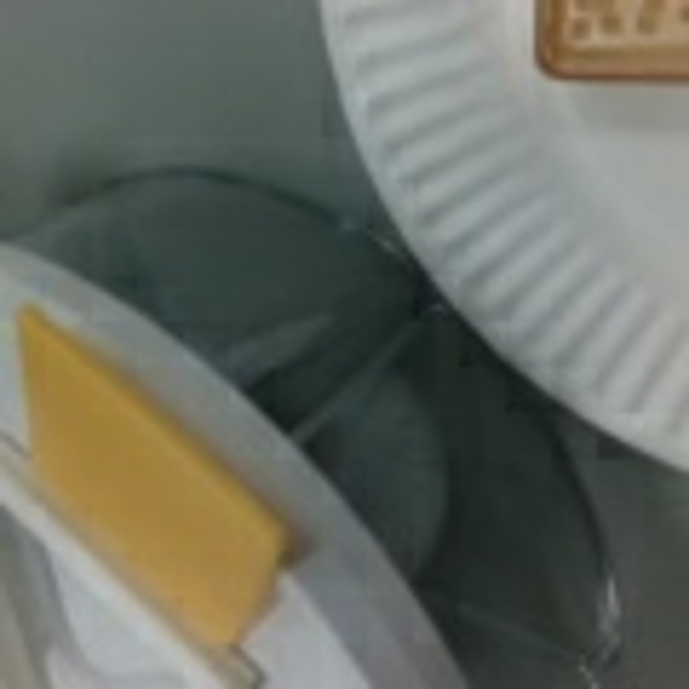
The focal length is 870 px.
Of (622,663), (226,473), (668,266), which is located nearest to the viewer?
(226,473)

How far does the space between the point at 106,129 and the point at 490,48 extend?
0.444 ft

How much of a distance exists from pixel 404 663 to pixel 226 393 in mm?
60

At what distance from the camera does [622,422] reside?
0.636 feet

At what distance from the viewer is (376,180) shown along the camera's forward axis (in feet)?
0.665

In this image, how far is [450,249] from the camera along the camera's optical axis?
0.201 metres

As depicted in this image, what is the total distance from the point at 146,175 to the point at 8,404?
0.095 meters

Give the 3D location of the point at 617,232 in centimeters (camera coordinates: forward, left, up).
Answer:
(19.1, -5.4, 3.1)

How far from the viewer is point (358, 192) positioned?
0.231 meters

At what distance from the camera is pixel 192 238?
10.53 inches

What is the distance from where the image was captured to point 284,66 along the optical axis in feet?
0.754

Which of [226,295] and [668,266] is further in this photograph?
[226,295]

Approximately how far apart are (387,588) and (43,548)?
4.19 inches

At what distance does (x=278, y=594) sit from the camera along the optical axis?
0.167 metres

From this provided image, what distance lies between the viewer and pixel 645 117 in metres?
0.183

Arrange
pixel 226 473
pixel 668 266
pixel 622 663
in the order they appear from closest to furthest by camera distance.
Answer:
pixel 226 473, pixel 668 266, pixel 622 663

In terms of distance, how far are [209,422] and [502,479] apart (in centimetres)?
10.5

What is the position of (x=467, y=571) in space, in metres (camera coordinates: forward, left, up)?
(0.259, -0.028, -0.059)

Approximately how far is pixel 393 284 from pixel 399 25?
0.066 metres

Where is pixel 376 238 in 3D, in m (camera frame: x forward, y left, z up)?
(0.233, -0.001, 0.036)

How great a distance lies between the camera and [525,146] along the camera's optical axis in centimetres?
19.4

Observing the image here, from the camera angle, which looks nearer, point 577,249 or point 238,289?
point 577,249

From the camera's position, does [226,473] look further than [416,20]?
No
